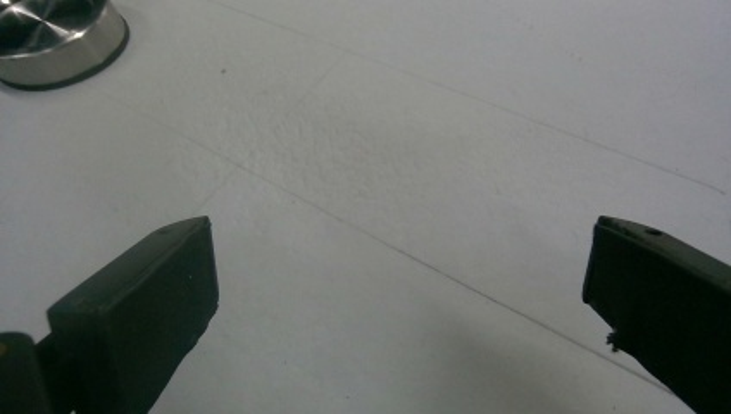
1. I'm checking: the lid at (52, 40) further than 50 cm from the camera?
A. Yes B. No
B
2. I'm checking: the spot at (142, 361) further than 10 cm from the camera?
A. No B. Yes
A
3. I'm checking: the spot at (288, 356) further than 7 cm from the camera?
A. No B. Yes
B
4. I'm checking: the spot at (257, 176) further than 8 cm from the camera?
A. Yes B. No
A
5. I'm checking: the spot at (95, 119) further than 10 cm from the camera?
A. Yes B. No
A
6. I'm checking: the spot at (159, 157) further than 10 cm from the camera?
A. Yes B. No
A
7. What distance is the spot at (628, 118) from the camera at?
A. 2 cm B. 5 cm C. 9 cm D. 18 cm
D
